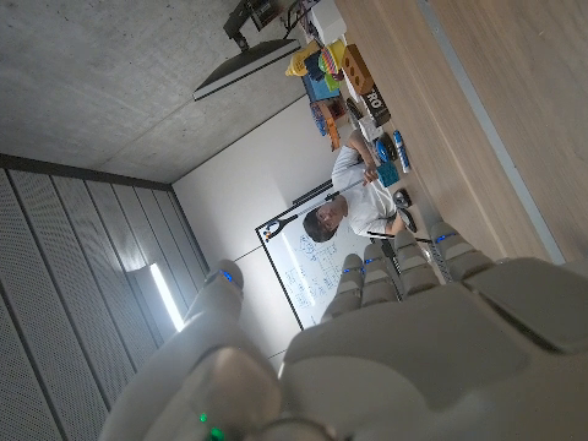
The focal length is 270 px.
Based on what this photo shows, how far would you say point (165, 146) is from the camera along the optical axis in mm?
1994

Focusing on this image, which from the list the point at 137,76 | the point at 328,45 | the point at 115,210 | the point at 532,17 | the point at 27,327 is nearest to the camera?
the point at 532,17

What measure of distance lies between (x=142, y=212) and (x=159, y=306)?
2.363ft

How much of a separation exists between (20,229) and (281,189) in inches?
62.52

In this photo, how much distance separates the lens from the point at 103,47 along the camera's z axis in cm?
116.5

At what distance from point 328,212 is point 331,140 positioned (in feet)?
2.654

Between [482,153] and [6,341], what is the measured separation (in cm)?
157.7

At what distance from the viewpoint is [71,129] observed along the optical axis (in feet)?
4.765

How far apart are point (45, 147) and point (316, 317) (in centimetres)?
185.8

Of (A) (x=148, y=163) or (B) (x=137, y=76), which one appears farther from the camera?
(A) (x=148, y=163)

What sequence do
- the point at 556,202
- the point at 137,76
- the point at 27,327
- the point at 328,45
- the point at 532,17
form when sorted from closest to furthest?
the point at 532,17 → the point at 556,202 → the point at 328,45 → the point at 27,327 → the point at 137,76

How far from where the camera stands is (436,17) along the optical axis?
0.262 meters

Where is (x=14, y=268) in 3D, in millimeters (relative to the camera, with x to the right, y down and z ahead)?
(-1192, 192, 1185)

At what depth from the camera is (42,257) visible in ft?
4.274

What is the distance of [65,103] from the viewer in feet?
4.287

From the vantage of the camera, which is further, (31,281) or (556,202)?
(31,281)

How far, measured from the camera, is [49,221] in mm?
1421

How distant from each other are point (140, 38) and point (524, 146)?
145.2cm

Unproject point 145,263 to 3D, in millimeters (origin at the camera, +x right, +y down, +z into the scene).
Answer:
(-998, 273, 1844)

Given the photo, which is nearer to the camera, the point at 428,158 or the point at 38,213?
the point at 428,158

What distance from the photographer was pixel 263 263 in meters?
2.364

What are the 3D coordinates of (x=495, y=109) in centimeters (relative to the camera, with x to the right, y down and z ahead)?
(17.8, -8.9, 23.8)

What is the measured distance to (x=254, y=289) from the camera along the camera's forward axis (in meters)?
2.367
